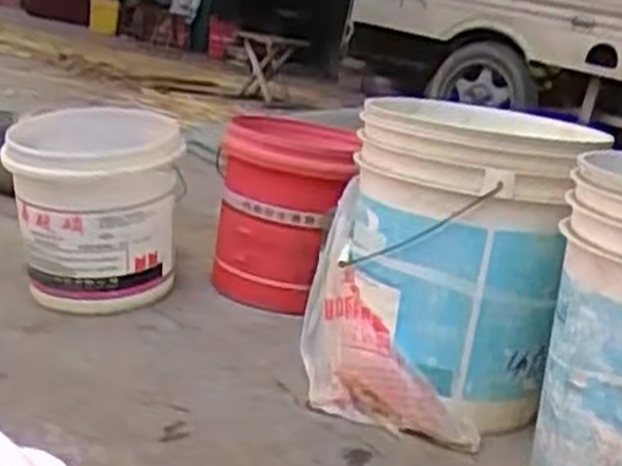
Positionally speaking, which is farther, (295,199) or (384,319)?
(295,199)

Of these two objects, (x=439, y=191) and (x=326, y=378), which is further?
(x=326, y=378)

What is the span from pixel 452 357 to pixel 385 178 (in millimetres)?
228

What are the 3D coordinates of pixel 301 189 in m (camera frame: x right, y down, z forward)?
(-0.016, -0.068, 1.468)

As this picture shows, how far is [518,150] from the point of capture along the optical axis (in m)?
1.064

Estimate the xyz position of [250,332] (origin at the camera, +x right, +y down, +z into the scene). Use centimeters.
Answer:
(-9.1, 15.1, 141.3)

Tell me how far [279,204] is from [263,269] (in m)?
0.108

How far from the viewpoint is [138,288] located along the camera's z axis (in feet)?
4.688

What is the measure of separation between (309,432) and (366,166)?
1.112ft

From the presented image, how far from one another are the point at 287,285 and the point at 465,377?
0.425 metres

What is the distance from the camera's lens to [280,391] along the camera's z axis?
1229mm

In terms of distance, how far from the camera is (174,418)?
1.193m

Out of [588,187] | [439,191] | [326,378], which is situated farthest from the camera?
[326,378]

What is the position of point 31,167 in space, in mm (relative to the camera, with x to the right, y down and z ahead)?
(-407, -96, 1346)

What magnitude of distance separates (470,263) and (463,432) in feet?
0.695

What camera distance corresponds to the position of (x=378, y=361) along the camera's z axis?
3.863 ft

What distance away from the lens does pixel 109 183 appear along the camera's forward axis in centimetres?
132.9

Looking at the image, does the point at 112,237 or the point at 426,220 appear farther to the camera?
the point at 112,237

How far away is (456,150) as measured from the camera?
1.073 meters

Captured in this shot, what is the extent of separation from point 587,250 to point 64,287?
832mm

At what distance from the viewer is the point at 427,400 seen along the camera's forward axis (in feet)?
3.751

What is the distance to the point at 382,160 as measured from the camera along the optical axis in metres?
1.144

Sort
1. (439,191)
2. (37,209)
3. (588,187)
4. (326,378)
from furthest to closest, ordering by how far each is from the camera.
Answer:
(37,209) > (326,378) > (439,191) > (588,187)
